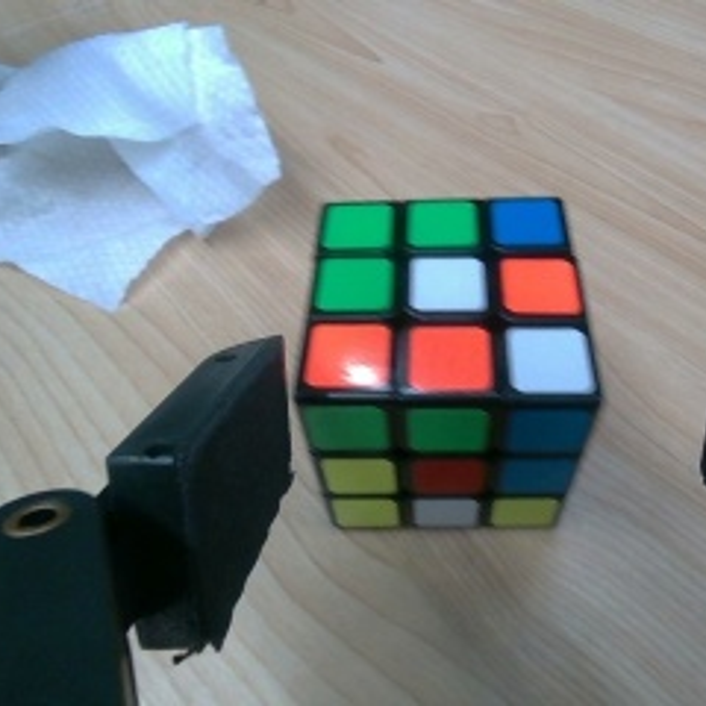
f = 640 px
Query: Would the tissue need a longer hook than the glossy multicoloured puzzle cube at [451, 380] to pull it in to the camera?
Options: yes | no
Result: yes
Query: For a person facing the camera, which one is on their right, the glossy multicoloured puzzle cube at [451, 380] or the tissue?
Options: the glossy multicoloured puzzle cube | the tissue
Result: the tissue
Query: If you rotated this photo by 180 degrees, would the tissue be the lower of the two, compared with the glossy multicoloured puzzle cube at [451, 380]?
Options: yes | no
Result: yes
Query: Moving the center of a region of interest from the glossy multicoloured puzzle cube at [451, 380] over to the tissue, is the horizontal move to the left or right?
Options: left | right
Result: left
